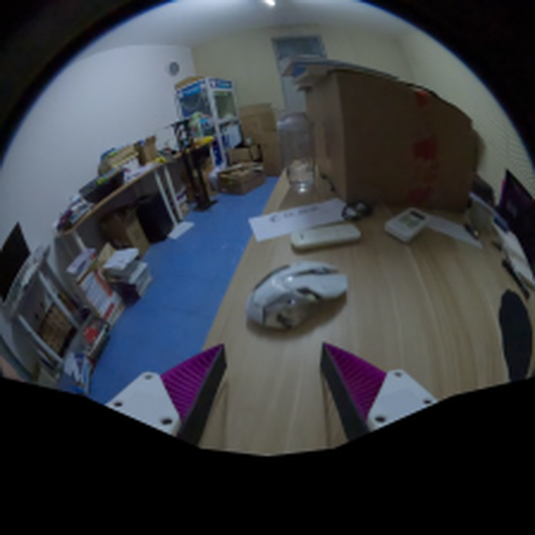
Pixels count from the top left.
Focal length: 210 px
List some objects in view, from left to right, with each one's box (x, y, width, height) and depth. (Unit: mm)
cardboard box: [100, 208, 50, 50], 1547 mm
cardboard box: [134, 136, 24, 29], 1725 mm
wooden desk: [201, 208, 320, 246], 212 mm
cardboard box: [217, 162, 48, 31], 2429 mm
cardboard box: [227, 143, 36, 22], 2720 mm
cardboard box: [239, 103, 40, 36], 2553 mm
white computer mouse: [246, 260, 103, 70], 224 mm
white paper sheet: [248, 198, 96, 43], 414 mm
cardboard box: [260, 143, 24, 34], 2929 mm
clear plastic jar: [277, 112, 38, 81], 405 mm
white remote control: [291, 225, 70, 23], 338 mm
white air conditioner remote: [385, 208, 43, 33], 327 mm

